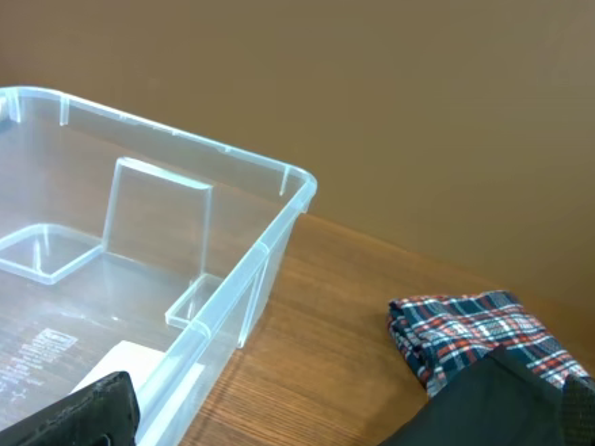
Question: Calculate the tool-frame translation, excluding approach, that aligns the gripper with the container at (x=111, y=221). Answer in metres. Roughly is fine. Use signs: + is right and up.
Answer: (-0.24, -0.09)

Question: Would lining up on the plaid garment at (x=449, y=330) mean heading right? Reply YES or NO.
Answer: YES

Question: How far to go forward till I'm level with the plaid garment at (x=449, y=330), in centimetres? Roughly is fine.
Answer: 26

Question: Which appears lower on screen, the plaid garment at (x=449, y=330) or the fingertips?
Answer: the fingertips

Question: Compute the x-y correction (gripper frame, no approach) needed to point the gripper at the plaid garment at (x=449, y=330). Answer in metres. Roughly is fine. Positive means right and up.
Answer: (0.08, -0.18)

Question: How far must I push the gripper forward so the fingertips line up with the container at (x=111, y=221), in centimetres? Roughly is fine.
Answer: 31

